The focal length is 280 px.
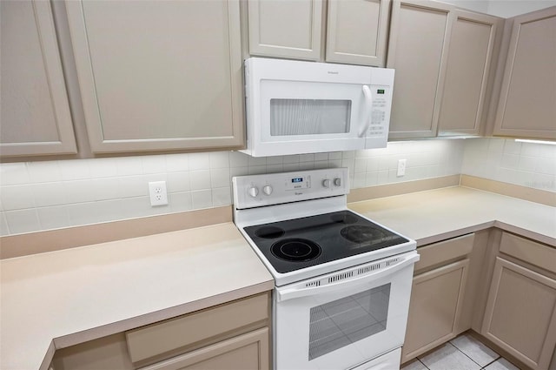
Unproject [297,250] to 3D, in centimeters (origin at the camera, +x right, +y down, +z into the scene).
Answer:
(9, 30, 126)

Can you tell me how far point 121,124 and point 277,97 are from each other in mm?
583

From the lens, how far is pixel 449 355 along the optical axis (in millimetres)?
1771

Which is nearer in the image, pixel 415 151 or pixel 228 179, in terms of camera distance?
pixel 228 179

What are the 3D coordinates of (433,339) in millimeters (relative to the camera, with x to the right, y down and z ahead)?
(926, 918, 1644)

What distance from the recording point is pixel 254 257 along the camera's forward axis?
3.91 ft

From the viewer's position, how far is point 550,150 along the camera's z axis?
5.70ft

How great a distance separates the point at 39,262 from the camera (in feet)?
3.77

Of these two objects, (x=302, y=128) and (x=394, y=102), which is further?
(x=394, y=102)

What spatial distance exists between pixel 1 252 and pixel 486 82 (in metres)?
2.65

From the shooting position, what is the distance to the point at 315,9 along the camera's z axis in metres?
1.14

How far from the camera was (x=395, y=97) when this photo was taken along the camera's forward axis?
57.4 inches

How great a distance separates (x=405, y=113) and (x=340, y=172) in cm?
48

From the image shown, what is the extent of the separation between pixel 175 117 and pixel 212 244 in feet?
1.94

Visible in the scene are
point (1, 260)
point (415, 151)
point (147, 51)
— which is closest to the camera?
point (147, 51)

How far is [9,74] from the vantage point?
0.83 m

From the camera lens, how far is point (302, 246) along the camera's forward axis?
1.29 m

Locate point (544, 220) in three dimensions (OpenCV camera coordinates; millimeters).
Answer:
(1497, 200, 1556)

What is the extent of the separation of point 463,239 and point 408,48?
1.06 m

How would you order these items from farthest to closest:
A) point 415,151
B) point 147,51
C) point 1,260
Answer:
1. point 415,151
2. point 1,260
3. point 147,51

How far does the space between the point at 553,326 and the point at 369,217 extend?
1053 millimetres

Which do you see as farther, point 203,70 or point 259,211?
point 259,211

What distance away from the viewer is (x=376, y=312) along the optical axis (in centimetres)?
132
